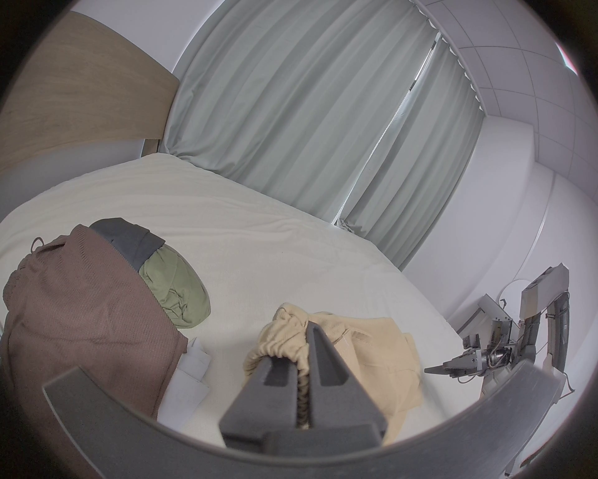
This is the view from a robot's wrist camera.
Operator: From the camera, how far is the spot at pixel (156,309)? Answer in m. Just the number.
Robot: 0.155
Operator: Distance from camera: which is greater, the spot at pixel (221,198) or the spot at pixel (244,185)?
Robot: spot at pixel (244,185)
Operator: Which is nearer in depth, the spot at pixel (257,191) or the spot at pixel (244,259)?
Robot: spot at pixel (244,259)
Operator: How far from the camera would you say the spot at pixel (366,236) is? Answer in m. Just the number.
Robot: 1.617
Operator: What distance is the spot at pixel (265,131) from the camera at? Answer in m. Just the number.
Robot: 0.929
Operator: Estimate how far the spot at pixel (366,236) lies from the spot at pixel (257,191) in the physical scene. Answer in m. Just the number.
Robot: 1.171
